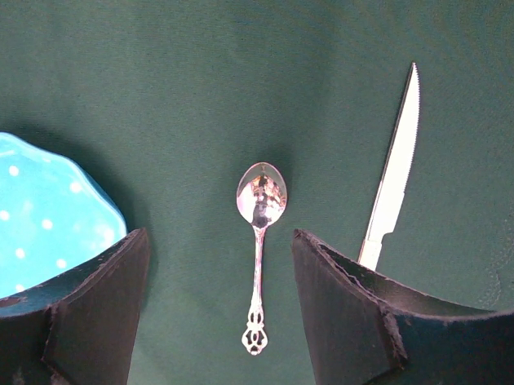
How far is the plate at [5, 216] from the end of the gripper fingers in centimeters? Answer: 20.9
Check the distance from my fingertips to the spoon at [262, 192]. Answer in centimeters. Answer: 9.0
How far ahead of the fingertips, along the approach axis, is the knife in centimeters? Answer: 8.8
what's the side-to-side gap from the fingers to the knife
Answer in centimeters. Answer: right: 12.0
